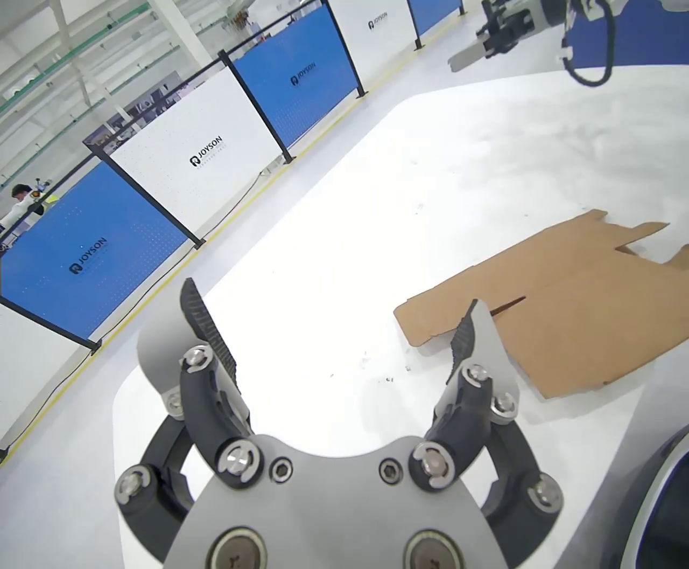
Ranking the spot at (201, 152) and the cut cardboard sheet at (560, 306) by depth, the farther comes out as the spot at (201, 152).
Ranking the spot at (315, 221) and the spot at (256, 181) by depth, the farther comes out as the spot at (256, 181).
Ranking the spot at (257, 422) and the spot at (58, 170) by depth, the farther comes out as the spot at (58, 170).
